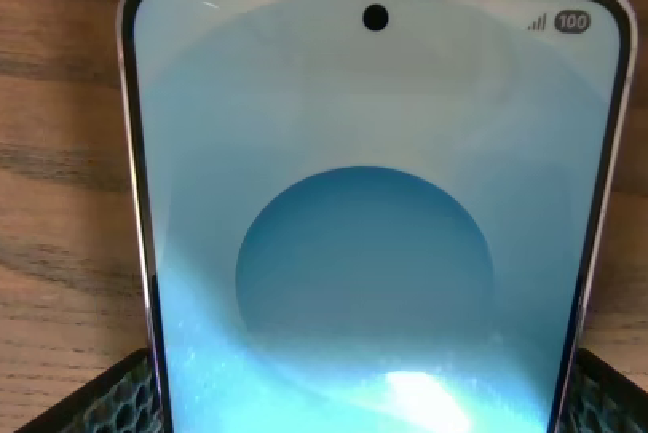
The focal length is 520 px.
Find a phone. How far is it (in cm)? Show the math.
Location: (375, 109)
Opposite edges: (139, 225), (600, 225)
Apparent span = 600 - 139 = 461 px
Physical span ≈ 7.1 cm
Depth = focal length × physical span / apparent span = 520 × 7.1 / 461 = 8.0 cm
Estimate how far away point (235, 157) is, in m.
0.08
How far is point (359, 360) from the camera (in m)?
0.09
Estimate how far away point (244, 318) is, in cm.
8.5
